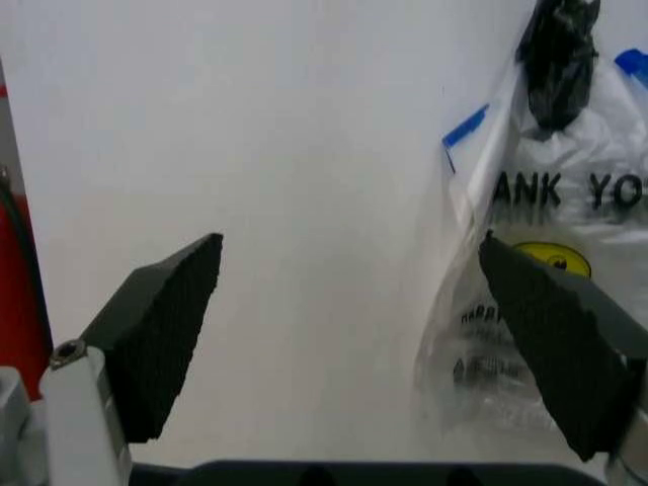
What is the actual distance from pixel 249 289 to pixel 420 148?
303mm

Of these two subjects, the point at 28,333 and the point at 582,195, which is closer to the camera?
the point at 582,195

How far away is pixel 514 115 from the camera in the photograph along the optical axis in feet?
1.332

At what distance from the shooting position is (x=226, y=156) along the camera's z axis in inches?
19.20

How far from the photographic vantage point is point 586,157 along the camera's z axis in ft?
1.332

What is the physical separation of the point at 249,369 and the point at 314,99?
34.1 centimetres

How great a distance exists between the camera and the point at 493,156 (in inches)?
14.86

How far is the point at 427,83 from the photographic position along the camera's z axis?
1.437 feet

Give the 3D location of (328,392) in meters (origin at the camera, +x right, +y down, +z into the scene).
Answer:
(0.010, 0.182, 0.543)

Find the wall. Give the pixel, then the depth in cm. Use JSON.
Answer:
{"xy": [254, 151], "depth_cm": 48.1}

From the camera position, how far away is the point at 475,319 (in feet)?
1.583

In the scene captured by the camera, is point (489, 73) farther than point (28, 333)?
No

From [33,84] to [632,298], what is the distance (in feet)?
2.886

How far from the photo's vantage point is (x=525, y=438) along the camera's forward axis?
0.508 m

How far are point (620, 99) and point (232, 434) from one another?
67.5 cm

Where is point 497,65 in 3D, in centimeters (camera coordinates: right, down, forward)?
(22.7, -17.6, 42.4)

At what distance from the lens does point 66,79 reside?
49.4 cm
